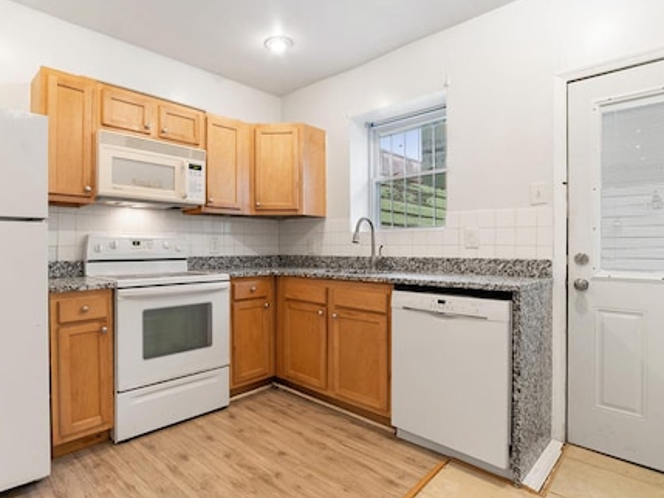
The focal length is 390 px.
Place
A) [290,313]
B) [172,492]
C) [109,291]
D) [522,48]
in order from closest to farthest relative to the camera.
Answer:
1. [172,492]
2. [109,291]
3. [522,48]
4. [290,313]

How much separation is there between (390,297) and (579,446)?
4.23ft

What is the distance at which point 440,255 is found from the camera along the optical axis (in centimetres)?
284

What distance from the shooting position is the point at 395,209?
337 centimetres

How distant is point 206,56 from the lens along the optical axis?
9.73 feet

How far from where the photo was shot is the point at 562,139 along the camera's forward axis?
7.81ft

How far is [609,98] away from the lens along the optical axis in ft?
7.42

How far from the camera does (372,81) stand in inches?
125

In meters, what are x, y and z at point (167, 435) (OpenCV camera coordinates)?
(-0.98, 1.11, 2.21)

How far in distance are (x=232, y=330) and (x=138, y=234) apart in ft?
3.33

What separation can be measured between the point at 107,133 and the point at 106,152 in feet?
0.39

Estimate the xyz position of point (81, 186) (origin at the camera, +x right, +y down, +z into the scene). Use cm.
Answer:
(-153, -38, 219)

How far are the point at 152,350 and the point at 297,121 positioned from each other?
2.50 m

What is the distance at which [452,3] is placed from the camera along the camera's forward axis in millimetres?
2509

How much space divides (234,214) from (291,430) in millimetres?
1699

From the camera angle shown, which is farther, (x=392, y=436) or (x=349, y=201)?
(x=349, y=201)

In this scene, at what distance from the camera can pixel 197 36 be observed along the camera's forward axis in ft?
8.74

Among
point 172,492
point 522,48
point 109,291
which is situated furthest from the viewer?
point 522,48

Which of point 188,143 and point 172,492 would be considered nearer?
point 172,492

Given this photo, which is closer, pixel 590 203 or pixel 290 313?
pixel 590 203

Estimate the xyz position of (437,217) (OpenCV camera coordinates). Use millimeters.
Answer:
(761, -239, 3085)

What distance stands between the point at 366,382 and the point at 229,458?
0.94m

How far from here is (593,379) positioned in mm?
2324
